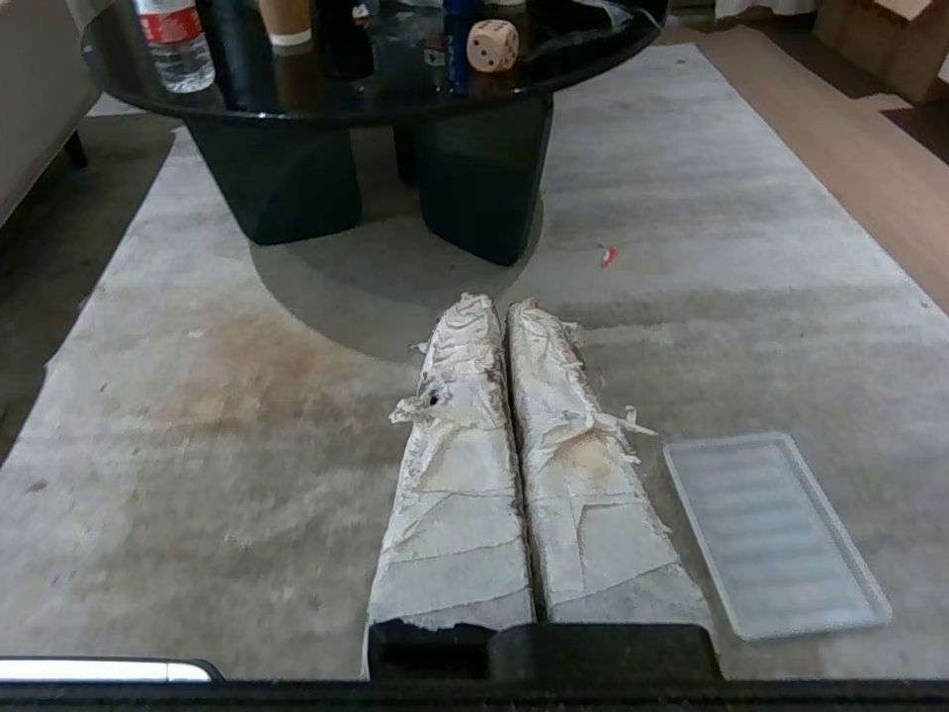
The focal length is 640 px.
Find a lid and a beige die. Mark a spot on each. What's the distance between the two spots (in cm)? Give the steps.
Lid: pixel (776, 535), depth ≈ 79.9 cm
Beige die: pixel (493, 44), depth ≈ 76.6 cm
Difference across the image ≈ 70.5 cm
Depth difference = 79.9 - 76.6 = 3.3 cm
Distance = √(difference across the image² + depth difference²) = √(70.5² + 3.3²) = 70.6 cm
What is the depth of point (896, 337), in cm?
103.9
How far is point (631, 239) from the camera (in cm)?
126.1
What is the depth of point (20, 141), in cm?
121.4
